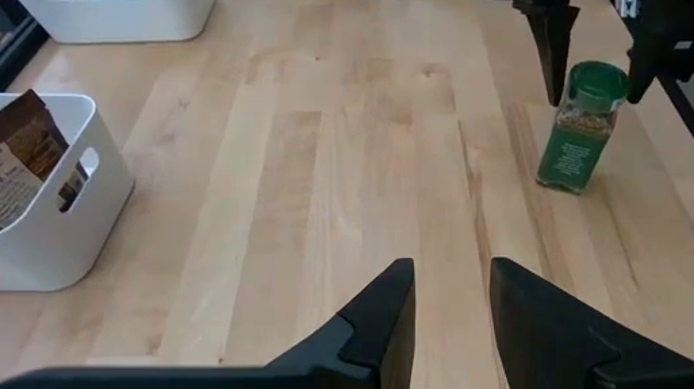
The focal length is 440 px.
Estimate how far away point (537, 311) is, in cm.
7.5
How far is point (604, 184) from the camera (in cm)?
39.6
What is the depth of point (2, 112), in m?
0.266
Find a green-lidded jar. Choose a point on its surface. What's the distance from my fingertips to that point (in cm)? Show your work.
Where the fingertips would meet: at (448, 284), depth ≈ 11.0 cm
Green-lidded jar: at (595, 95), depth ≈ 31.1 cm
Ahead = object depth - fingertip depth = 31.1 - 11.0 = 20.1 cm
Right of the fingertips ≈ 12.4 cm
Down from the fingertips ≈ -9.9 cm
Straight-line distance = √(ahead² + right² + down²) = √(20.1² + 12.4² + (-9.9)²) = 25.6 cm
